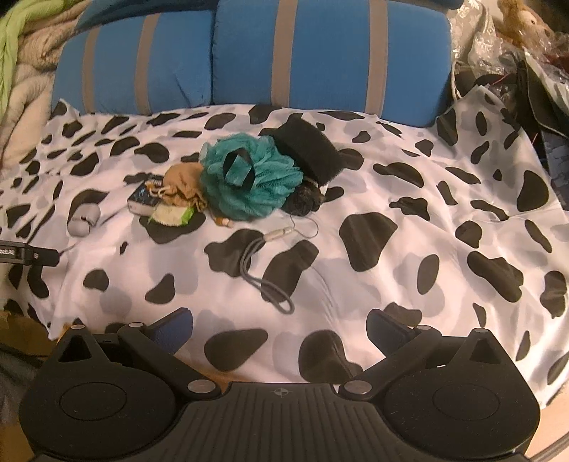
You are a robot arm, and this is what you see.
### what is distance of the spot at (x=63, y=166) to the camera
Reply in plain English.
Its depth is about 47.7 cm.

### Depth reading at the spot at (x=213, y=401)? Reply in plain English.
The spot at (x=213, y=401) sits about 5.1 cm away.

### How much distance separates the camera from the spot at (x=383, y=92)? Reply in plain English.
50.0 cm or so.

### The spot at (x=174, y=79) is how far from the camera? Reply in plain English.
The depth is 55.0 cm.

